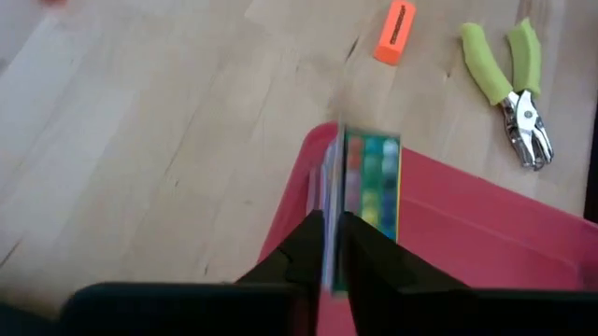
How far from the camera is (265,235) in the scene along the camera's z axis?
0.720 feet

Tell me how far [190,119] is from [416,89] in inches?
7.45

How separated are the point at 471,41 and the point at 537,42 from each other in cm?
6.0

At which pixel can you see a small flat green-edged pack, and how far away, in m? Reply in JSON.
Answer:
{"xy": [366, 177], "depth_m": 0.131}

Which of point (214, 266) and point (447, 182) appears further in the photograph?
point (447, 182)

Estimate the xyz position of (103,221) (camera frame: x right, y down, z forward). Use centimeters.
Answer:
(-13.9, 3.5, 21.0)

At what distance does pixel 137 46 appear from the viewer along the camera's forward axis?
0.240m

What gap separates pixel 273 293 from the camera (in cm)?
3.5

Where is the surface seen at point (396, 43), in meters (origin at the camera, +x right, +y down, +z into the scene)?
(0.080, -0.108, 0.255)

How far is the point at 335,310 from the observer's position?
209 millimetres

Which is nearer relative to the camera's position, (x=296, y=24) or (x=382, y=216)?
(x=382, y=216)

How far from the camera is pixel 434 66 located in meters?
0.267

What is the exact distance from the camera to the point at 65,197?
8.27 inches

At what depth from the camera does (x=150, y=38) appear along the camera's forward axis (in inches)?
9.57

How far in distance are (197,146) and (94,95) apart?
0.088m

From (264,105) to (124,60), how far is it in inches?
4.57

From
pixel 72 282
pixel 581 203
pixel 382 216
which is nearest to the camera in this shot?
pixel 382 216

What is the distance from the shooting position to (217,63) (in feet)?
0.803
